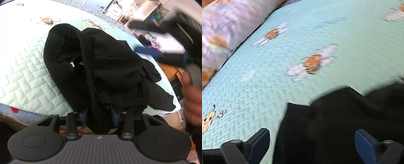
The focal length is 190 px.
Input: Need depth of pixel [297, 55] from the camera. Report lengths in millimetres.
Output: From the lens, pixel [297, 55] is about 556 millimetres away.
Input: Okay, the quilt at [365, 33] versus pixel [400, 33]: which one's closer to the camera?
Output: Out of the quilt at [365, 33] and pixel [400, 33], closest to the camera is pixel [400, 33].
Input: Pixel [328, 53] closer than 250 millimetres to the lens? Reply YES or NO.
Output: NO.
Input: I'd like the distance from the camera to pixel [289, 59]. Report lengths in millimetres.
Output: The range from the camera to pixel [289, 59] is 557 millimetres.
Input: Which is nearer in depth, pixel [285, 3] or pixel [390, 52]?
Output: Comparing pixel [285, 3] with pixel [390, 52], the nearer to the camera is pixel [390, 52].
